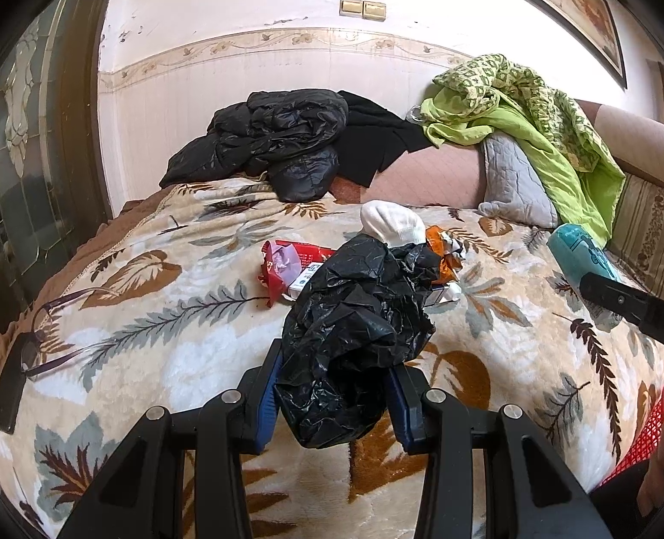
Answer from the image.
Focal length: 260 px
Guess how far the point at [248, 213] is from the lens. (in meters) Somewhere near 0.491 meters.
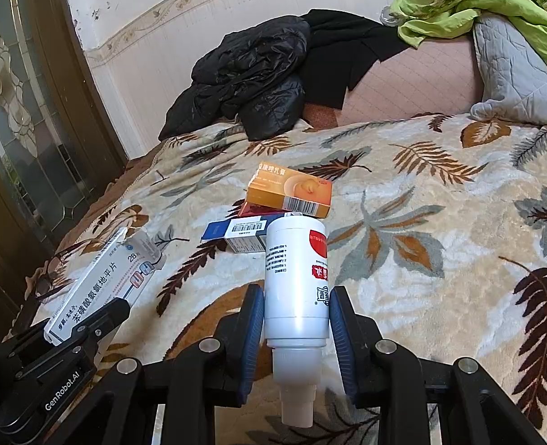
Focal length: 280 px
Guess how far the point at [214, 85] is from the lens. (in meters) Somewhere near 0.694 meters.
